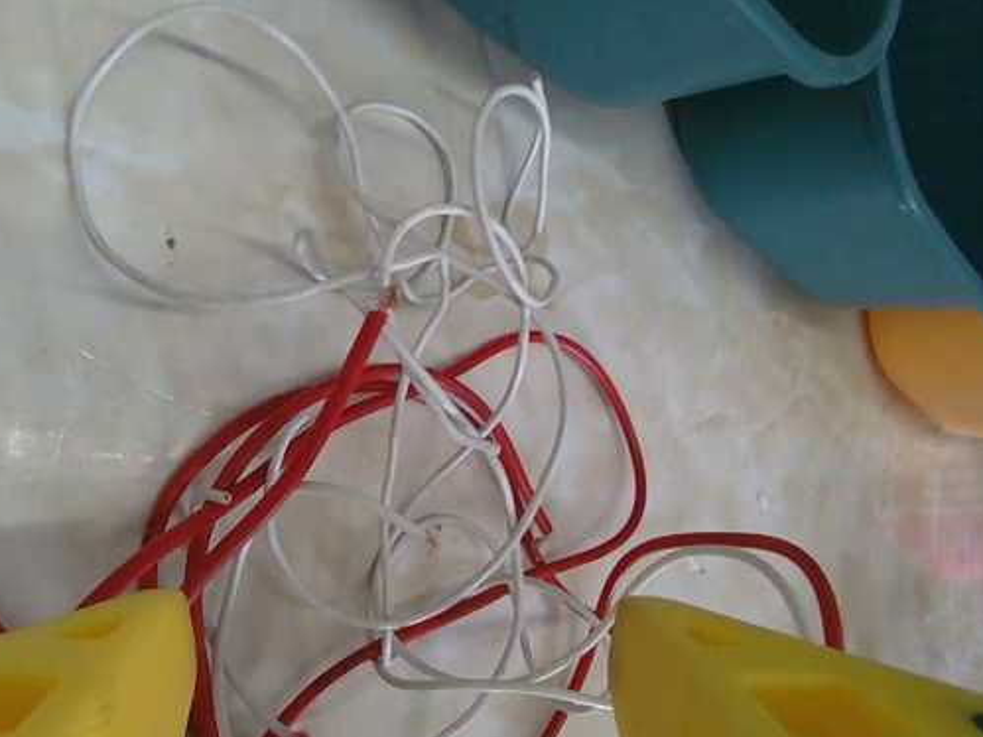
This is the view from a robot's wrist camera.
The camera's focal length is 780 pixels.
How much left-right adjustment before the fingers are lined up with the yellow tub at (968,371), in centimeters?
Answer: 23.3 cm to the right
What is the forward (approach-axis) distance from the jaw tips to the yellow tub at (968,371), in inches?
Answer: 8.3 in
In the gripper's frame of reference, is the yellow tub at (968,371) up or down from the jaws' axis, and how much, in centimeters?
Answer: 7.5 cm down
